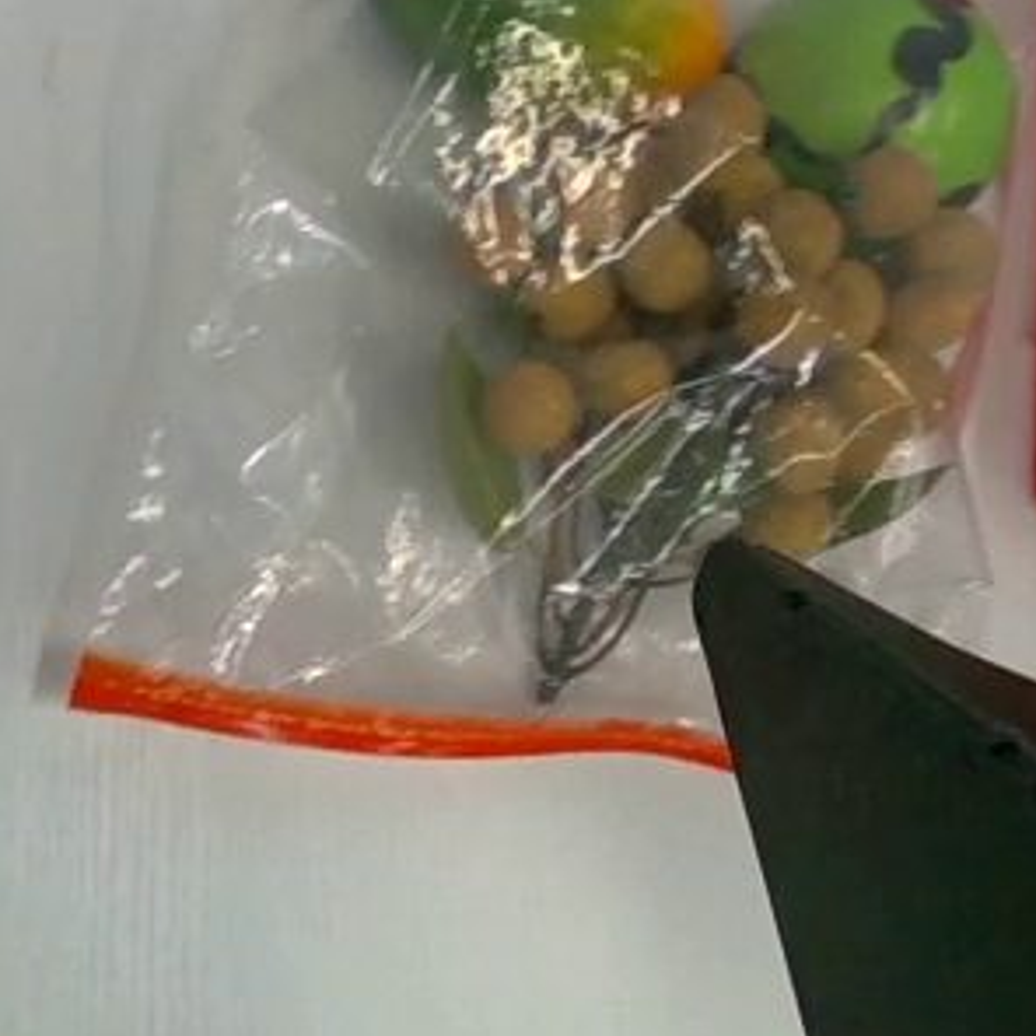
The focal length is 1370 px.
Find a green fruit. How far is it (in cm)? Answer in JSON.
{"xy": [869, 57], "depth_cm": 36.3}
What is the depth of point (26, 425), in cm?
34.2
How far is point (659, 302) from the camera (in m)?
0.36
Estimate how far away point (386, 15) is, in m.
0.37
